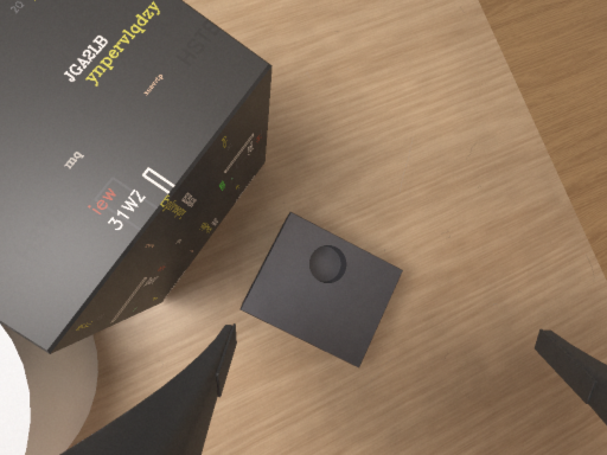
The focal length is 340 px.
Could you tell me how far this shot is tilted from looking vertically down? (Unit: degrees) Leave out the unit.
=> 9
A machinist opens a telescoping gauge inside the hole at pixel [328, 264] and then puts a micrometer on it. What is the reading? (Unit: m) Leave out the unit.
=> 0.018
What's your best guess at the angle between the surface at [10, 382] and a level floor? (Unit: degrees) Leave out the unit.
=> 0
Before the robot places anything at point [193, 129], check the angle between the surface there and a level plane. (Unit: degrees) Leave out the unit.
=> 0
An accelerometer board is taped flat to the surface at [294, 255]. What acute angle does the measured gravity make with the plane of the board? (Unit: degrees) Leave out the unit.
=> 90
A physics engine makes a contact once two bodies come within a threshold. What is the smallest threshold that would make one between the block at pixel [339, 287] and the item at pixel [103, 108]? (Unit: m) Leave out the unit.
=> 0.026
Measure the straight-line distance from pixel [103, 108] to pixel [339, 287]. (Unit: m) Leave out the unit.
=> 0.113
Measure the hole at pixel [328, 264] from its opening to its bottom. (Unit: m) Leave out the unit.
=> 0.012
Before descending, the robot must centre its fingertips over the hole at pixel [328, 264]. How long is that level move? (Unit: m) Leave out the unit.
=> 0.025
